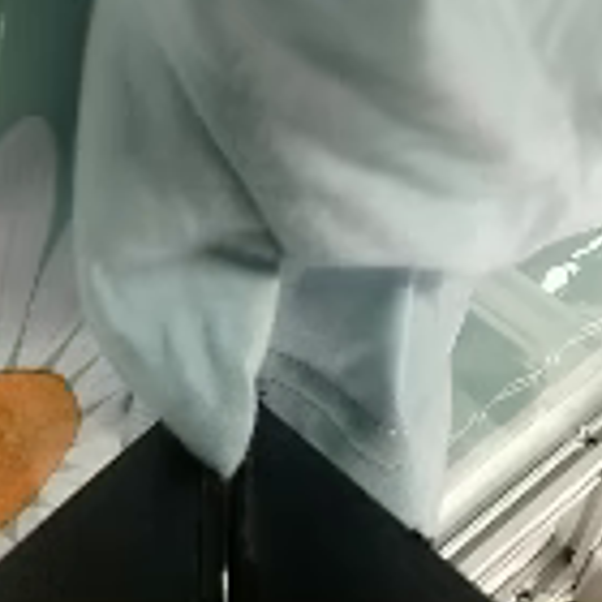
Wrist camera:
> In this image, which is closer: the spot at (58, 40) or the spot at (543, 569)?
spot at (58, 40)
> what's the real distance the spot at (58, 40) to the spot at (83, 333)
Report lengths in mm. Just the number.
53
> Please compute the straight-line distance between the spot at (113, 53) and the spot at (543, 569). Report lengths in mm. Just the number.
412
> Which is farther from the spot the photo was taken from, the spot at (83, 333) or the spot at (113, 53)?
spot at (83, 333)
> What's the distance to the spot at (40, 53) from the camera position? Report lengths in mm. Just the number.
127
